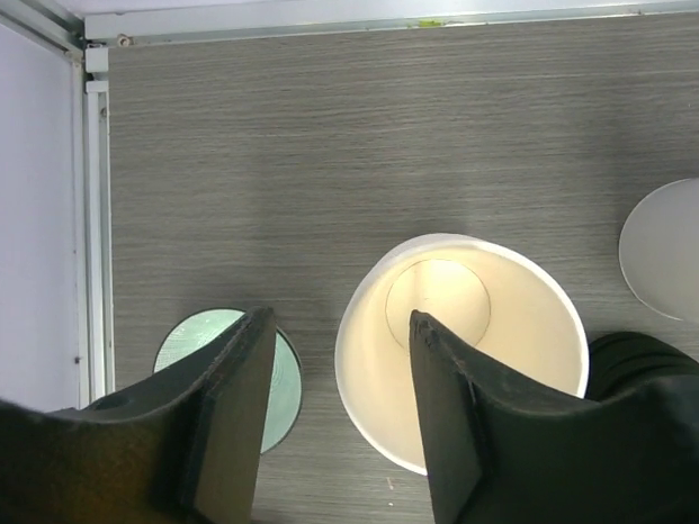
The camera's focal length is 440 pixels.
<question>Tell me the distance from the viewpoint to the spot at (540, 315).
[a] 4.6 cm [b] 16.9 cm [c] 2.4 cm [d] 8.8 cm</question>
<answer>b</answer>
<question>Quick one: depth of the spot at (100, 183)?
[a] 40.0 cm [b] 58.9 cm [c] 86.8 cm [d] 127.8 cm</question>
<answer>a</answer>
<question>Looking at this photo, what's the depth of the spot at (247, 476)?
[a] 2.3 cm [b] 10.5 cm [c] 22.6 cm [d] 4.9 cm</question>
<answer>b</answer>
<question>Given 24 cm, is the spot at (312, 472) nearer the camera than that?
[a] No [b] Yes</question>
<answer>a</answer>
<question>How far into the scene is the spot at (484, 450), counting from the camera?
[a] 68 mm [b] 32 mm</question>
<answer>a</answer>
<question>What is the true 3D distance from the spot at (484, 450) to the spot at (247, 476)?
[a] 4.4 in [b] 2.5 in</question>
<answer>b</answer>
